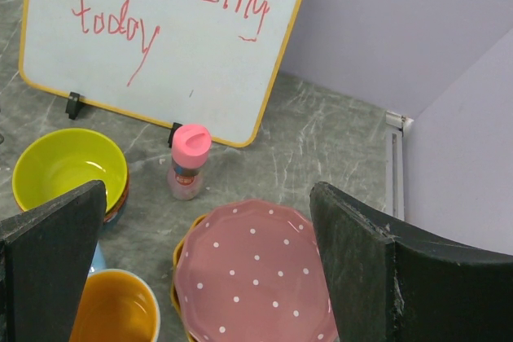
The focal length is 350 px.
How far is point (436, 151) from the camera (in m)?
0.55
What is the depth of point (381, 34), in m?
0.54
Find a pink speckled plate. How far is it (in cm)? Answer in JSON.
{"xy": [249, 280], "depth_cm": 41.0}
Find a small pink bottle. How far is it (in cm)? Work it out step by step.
Position in the image: (192, 142)
Edges: (172, 159), (204, 164)
Size in pixels = √((204 − 172)² + (164 − 159)²) = 32 px
Actual size ≈ 3.6 cm
Distance from the camera = focal length × actual size / size in pixels = 350 × 3.6 / 32 = 39.4 cm
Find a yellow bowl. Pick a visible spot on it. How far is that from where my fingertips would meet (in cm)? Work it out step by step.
Where the fingertips would meet: at (207, 189), depth ≈ 14.9 cm
Yellow bowl: at (74, 156), depth ≈ 41.7 cm
Ahead = object depth − fingertip depth = 41.7 − 14.9 = 26.8 cm
Right of the fingertips ≈ -16.8 cm
Down from the fingertips ≈ -0.5 cm
Total distance = √(ahead² + right² + down²) = √(26.8² + (-16.8)² + (-0.5)²) = 31.6 cm
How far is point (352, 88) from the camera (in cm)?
63.8
